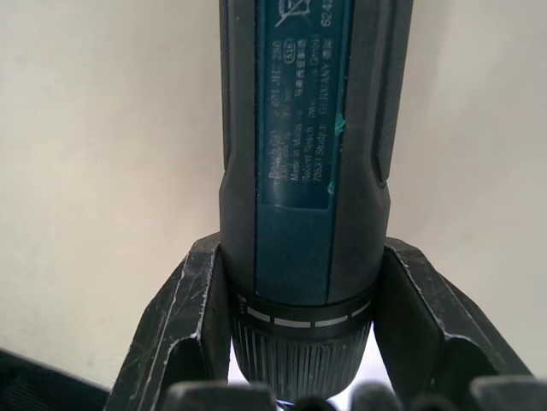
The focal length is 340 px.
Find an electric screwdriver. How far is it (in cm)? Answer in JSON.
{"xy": [314, 68], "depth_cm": 5.8}
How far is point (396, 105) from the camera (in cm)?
6.4
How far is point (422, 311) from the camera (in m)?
0.06
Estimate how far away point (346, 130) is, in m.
0.06
